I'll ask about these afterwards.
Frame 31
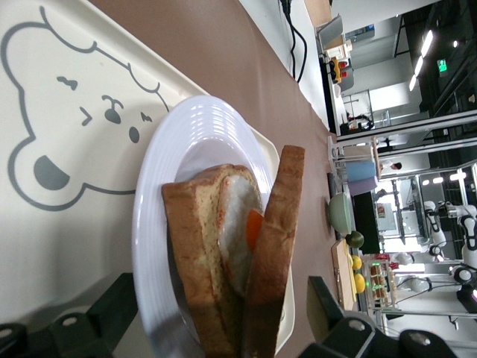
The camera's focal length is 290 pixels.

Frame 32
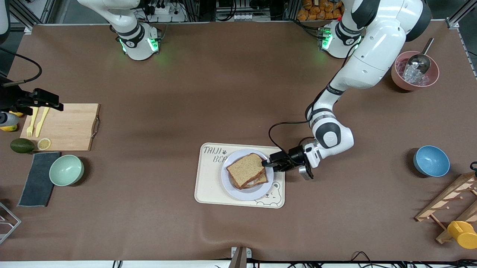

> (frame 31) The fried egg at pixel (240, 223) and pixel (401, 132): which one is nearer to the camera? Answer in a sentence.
That would be the fried egg at pixel (240, 223).
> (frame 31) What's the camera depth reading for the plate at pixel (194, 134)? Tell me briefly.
Depth: 7.2 inches.
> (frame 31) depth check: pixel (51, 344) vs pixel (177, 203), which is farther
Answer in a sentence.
Pixel (177, 203) is more distant.
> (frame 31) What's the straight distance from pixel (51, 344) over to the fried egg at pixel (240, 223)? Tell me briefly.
~4.7 inches
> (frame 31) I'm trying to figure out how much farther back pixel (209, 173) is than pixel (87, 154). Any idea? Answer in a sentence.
Depth difference is 1.5 inches.
